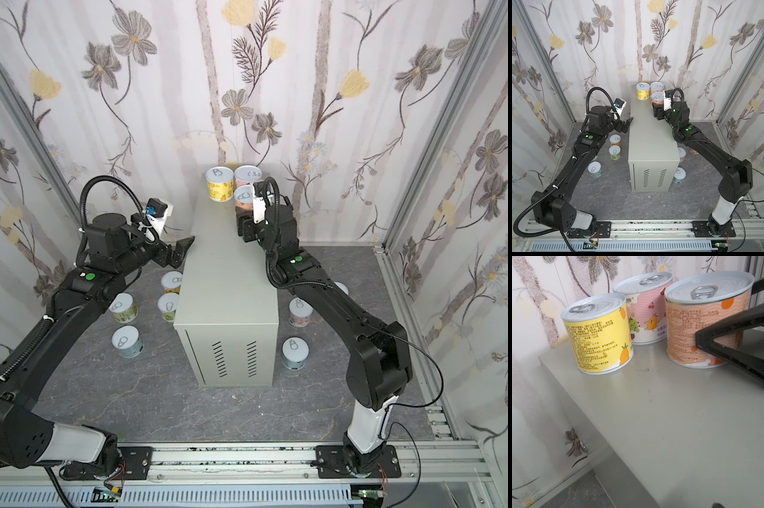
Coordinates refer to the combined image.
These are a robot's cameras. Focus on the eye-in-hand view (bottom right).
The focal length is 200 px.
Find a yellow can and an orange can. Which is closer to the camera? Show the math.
Yellow can: pixel (598, 337), depth ≈ 20.6 cm
Orange can: pixel (684, 322), depth ≈ 18.2 cm
Comparison: 18.2 < 20.6
Answer: orange can
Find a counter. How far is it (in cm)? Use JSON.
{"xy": [718, 421], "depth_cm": 14.8}
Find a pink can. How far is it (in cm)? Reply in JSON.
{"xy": [643, 316], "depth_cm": 24.0}
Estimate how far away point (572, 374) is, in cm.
24.8
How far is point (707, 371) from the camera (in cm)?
19.4
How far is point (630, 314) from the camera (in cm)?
24.3
